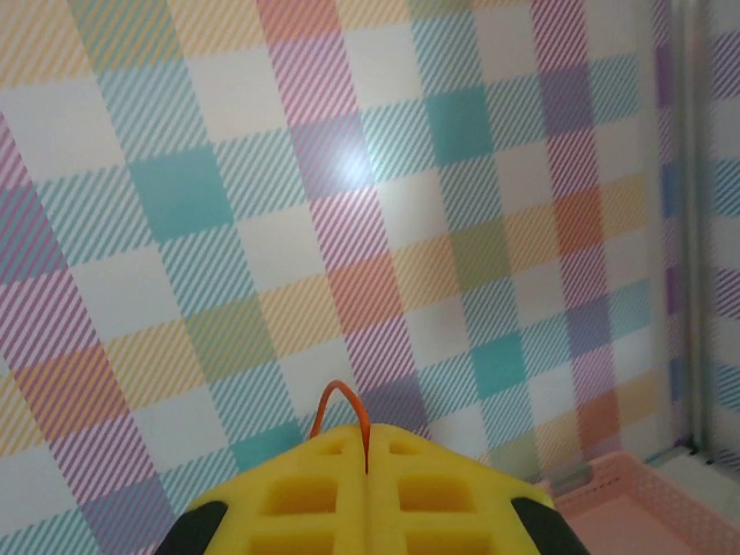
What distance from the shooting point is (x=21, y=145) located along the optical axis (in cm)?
43.3

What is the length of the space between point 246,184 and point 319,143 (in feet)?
0.32

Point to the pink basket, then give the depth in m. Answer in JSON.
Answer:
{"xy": [648, 491], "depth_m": 0.702}

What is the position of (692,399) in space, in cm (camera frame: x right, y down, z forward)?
(60.5, 22.2, 82.6)

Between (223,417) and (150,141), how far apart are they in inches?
12.90

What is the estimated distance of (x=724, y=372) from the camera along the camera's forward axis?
30.67 inches

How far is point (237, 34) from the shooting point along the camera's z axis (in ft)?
1.57

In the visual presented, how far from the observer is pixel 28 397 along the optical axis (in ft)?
1.56

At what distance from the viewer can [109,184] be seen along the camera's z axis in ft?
1.52

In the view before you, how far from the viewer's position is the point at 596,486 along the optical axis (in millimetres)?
735

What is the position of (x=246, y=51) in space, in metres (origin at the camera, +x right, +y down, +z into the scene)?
(-0.125, -0.244, 0.483)

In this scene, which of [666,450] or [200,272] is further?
[666,450]

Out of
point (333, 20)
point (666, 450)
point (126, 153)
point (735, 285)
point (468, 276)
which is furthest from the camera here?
point (666, 450)

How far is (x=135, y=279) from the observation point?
49.0 centimetres

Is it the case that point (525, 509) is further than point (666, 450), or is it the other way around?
point (666, 450)

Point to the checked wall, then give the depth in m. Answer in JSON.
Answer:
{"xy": [347, 208], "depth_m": 0.554}

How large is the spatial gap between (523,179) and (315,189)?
0.976 ft

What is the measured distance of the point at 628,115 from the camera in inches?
26.54

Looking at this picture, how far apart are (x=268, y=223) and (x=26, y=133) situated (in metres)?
0.25

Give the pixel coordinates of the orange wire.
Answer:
(361,411)
